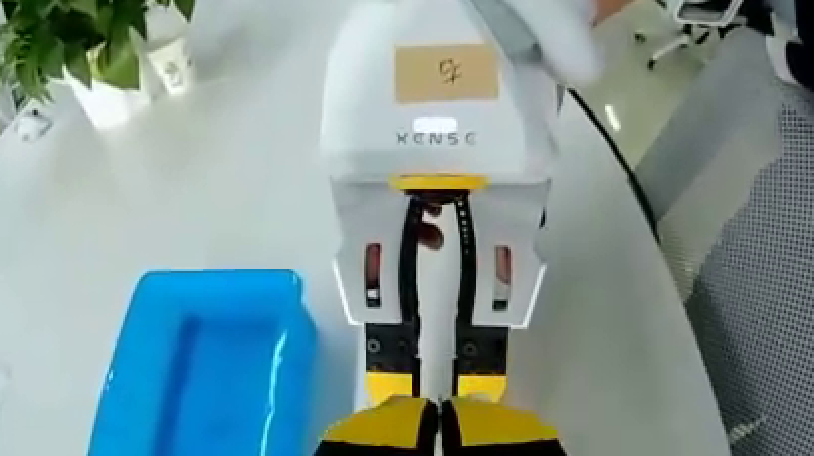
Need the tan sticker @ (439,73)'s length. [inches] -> 1.0
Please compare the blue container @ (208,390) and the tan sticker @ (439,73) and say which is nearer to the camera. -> tan sticker
